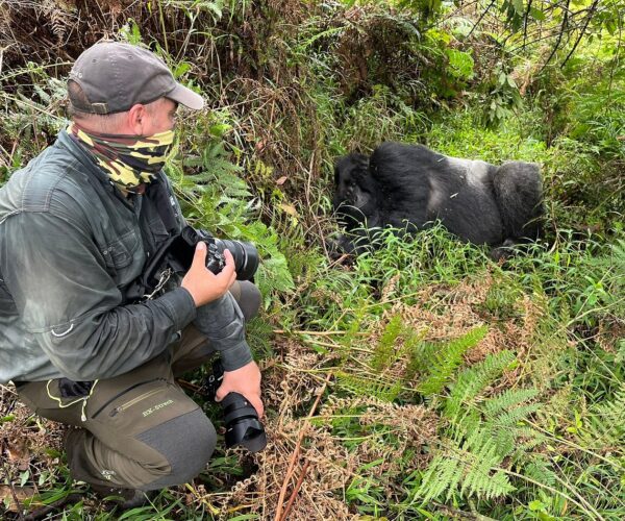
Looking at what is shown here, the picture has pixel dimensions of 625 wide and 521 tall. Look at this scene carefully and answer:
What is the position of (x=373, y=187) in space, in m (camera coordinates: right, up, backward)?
(0.47, 0.56, -4.27)

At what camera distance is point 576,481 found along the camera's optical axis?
2.12 meters

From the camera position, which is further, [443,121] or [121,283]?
[443,121]

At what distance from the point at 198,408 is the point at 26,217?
898mm

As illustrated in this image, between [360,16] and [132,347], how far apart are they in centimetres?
404

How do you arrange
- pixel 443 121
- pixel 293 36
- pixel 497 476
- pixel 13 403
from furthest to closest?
pixel 443 121
pixel 293 36
pixel 13 403
pixel 497 476

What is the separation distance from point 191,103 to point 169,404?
1049 millimetres

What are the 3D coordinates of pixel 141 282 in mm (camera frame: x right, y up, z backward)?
(-619, -81, -2016)

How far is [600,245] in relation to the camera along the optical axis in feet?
11.4

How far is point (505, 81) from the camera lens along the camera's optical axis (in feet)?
15.5

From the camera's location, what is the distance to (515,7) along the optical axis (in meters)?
2.58

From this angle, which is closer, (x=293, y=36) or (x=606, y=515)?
(x=606, y=515)

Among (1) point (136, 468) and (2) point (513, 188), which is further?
(2) point (513, 188)

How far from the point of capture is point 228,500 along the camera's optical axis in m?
2.11

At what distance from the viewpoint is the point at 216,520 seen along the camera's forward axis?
210 centimetres

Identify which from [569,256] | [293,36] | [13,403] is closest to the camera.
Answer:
[13,403]

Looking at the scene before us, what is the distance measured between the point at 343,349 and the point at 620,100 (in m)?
2.70

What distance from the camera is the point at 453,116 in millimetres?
5484

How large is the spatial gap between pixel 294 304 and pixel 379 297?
2.24 ft

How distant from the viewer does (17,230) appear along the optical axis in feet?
5.25

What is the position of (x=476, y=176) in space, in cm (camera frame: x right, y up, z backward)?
(132, 68, -450)

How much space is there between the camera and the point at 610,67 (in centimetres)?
387

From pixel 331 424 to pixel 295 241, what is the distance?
129 centimetres
